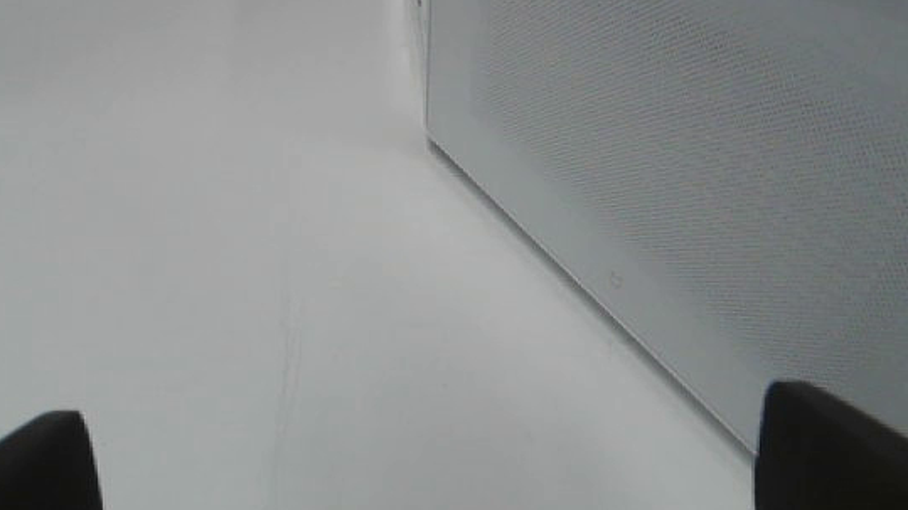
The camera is 36.4 cm above the table.
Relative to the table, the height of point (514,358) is 0.0 cm.
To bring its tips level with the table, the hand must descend 25.3 cm.
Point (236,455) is 0.0 cm above the table.
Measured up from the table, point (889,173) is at 18.0 cm.
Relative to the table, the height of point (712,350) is 4.6 cm.
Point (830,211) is 15.3 cm above the table.
